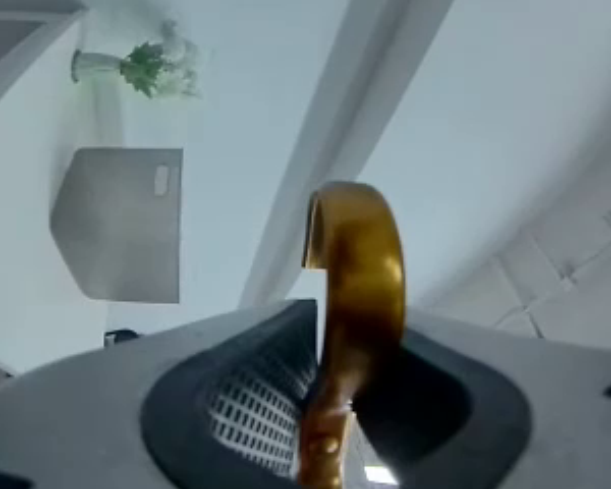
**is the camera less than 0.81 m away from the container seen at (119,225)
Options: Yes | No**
Yes

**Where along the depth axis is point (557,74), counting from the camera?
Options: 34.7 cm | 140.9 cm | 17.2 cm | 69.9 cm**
69.9 cm

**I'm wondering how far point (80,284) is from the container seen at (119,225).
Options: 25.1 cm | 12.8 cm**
25.1 cm

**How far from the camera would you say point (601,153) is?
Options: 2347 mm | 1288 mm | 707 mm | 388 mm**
1288 mm

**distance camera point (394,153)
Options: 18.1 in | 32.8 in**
32.8 in

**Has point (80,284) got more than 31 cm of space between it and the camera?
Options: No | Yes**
Yes

